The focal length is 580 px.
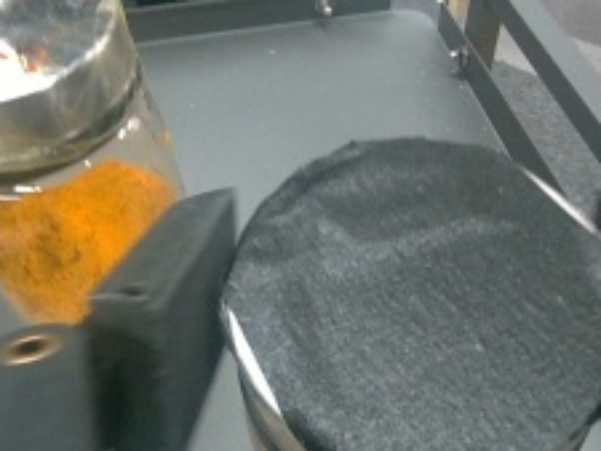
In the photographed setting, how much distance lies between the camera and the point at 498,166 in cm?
9.0

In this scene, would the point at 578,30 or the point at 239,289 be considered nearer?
the point at 239,289

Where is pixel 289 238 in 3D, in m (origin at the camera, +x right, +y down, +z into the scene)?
(-0.001, 0.002, 0.085)

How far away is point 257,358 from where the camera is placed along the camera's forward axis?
0.075 meters

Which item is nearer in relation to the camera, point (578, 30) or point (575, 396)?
point (575, 396)

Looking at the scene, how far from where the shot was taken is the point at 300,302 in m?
0.079

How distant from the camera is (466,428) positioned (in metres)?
0.067

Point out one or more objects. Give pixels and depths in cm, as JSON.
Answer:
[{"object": "black-lidded jar", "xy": [426, 385], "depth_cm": 7.1}]

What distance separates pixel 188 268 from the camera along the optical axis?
0.259ft

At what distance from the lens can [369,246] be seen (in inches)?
3.28

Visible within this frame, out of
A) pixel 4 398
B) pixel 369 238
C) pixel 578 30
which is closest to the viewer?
pixel 4 398

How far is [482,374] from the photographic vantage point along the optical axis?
7.1 cm

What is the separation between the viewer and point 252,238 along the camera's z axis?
0.283 ft

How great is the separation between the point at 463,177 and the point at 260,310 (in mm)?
38

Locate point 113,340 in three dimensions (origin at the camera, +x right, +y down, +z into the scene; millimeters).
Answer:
(-22, 14, 73)

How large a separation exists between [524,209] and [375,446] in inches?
1.64
